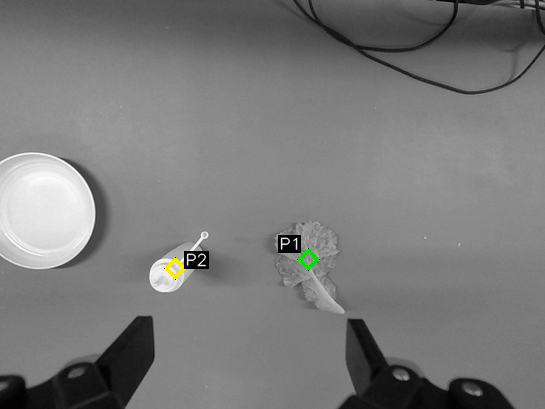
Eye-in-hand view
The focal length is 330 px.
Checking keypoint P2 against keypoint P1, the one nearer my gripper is keypoint P2.
